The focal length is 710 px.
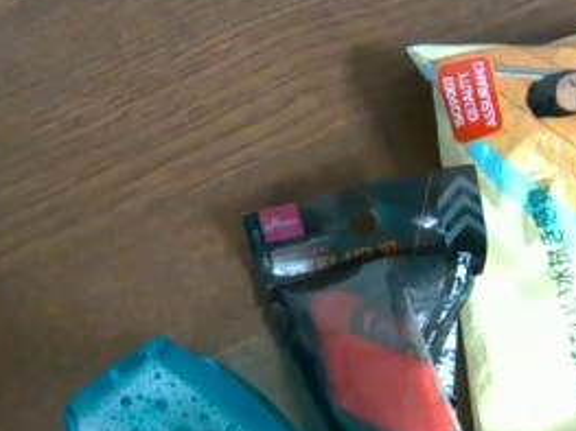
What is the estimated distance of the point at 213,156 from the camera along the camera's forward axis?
27.3 centimetres

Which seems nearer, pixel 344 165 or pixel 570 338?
pixel 570 338

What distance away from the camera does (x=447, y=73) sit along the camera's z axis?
24.6 cm

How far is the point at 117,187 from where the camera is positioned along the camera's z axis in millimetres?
271

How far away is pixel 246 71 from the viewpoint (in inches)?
11.07

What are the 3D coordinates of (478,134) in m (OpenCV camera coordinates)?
(0.061, -0.026, 0.240)

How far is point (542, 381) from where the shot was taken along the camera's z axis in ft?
0.785

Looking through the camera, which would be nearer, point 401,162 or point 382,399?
point 382,399

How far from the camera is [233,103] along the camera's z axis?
0.278m

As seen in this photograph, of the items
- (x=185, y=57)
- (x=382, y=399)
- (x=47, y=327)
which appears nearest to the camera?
(x=382, y=399)

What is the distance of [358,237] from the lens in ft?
0.825

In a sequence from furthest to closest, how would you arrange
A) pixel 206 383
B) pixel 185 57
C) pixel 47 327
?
1. pixel 185 57
2. pixel 47 327
3. pixel 206 383

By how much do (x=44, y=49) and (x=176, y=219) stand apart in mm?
91

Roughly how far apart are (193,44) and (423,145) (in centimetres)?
9.8

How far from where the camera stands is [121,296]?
10.28 inches

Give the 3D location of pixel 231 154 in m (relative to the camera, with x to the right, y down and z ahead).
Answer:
(-0.023, -0.023, 0.274)

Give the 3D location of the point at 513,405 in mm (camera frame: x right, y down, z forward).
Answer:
(74, 63, 241)

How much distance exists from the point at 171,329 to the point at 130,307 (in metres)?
0.018

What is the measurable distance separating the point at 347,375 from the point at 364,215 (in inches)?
2.19

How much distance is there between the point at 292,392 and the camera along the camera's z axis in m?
0.254

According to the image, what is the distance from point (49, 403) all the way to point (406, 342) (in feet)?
0.427

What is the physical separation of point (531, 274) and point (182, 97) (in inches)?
5.62

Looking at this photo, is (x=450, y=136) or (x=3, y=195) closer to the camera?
(x=450, y=136)
